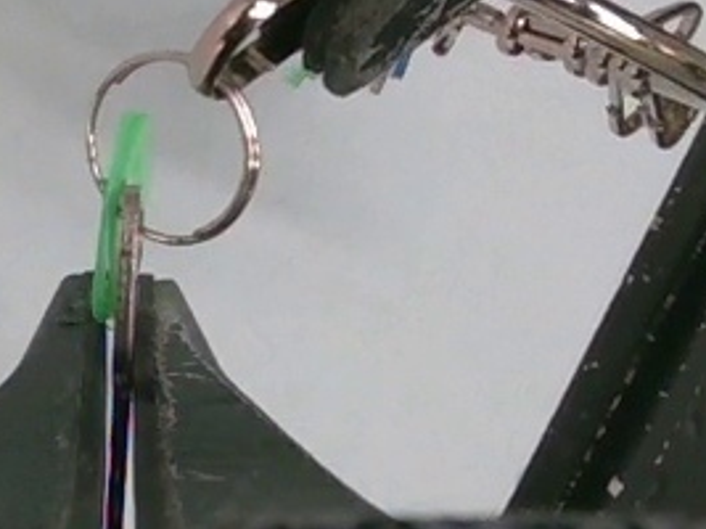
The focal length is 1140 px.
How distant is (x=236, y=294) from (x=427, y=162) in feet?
0.24

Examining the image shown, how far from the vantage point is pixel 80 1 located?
13.75 inches

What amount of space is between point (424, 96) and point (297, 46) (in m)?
0.26

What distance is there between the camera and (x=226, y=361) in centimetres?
37.7

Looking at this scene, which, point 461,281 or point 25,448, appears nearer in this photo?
point 25,448

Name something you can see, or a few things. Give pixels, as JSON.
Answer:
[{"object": "green-headed key", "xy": [122, 199]}, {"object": "thin silver keyring", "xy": [252, 160]}]

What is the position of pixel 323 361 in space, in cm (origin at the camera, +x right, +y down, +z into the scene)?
(-1.1, 3.1, 38.0)

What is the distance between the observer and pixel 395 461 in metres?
0.39

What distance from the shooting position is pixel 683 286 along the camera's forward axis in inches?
15.29

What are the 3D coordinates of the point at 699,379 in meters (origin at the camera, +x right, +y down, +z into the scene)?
(0.107, 0.035, 0.392)

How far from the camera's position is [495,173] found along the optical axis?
1.230 feet

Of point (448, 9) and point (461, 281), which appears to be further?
point (461, 281)

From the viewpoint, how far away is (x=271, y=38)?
10.5 centimetres

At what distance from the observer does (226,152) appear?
363mm

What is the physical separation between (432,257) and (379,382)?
0.145 ft

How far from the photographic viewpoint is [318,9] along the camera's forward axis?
4.09 inches

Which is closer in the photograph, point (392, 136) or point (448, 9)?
point (448, 9)
